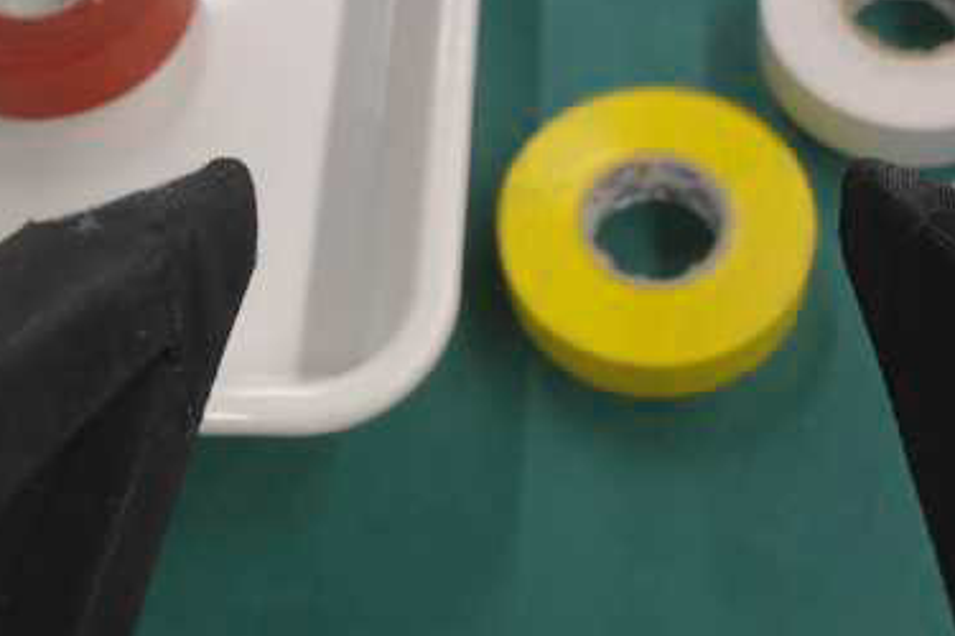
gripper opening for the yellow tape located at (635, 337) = 0.073 m
